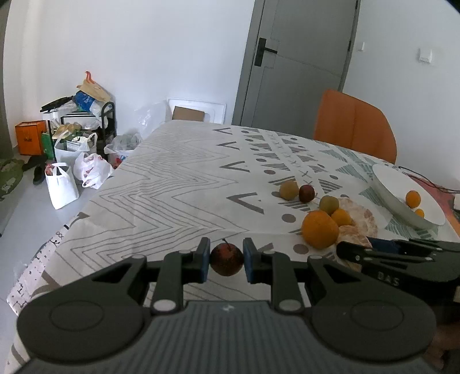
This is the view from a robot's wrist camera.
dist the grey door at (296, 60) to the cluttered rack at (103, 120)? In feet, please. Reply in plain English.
The distance is about 5.3 feet.

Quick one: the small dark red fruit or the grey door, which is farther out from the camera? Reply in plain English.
That's the grey door.

